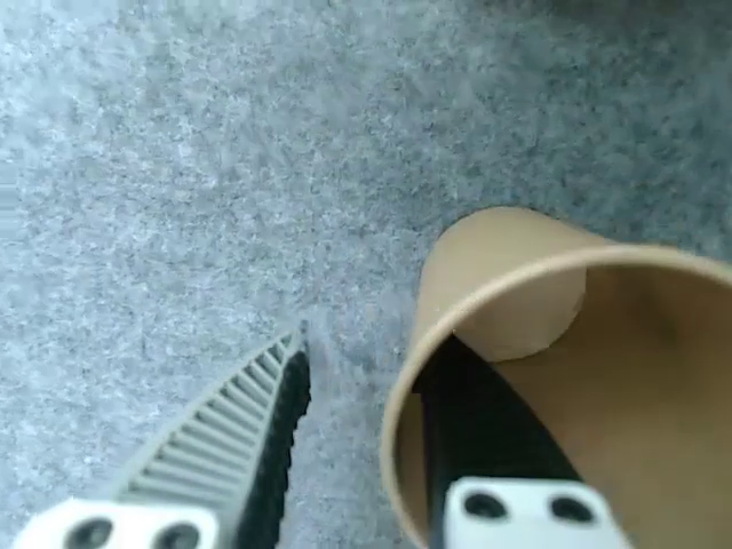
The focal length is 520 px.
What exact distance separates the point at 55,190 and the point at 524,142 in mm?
161

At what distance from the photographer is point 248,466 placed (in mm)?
89

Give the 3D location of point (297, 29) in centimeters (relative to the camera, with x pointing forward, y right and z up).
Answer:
(15.8, -1.8, 7.3)

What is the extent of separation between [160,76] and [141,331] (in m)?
0.092

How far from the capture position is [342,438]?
0.207 m

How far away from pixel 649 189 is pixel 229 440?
0.160 m

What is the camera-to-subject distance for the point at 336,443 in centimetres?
20.8

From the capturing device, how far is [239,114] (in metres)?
0.169

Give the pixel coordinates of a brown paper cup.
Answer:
(515,287)

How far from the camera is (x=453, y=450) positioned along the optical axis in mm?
92

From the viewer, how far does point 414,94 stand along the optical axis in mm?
168

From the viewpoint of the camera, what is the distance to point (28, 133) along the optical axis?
0.174 m

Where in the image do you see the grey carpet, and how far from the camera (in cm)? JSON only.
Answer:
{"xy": [173, 137], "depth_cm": 17.3}

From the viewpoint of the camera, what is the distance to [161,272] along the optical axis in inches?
7.42

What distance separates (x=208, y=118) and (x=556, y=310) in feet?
0.450

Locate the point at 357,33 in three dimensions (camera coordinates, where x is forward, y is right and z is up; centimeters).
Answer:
(15.8, 0.0, 7.2)
